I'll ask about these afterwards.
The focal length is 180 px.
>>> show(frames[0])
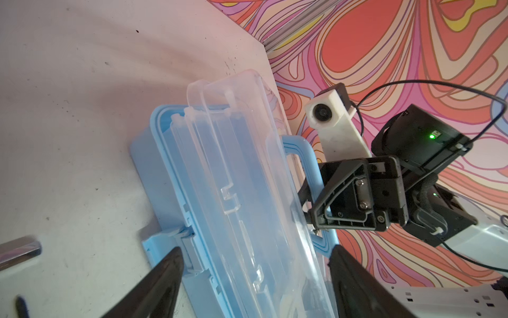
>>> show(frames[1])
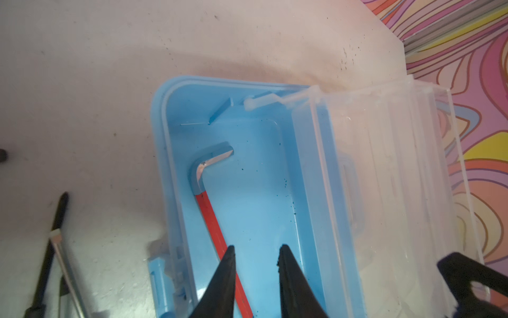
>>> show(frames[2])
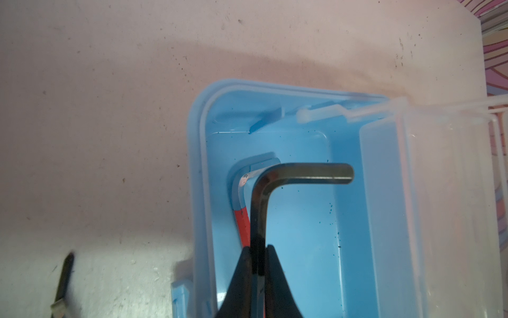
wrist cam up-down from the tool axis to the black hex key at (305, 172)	up: 0.046 m
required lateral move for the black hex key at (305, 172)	right
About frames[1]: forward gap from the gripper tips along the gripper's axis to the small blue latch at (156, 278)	0.023 m
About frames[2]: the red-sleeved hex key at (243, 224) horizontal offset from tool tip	left: 0.008 m
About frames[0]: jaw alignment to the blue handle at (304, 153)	right: 0.048 m, up: 0.013 m
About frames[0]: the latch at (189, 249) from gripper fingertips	0.082 m
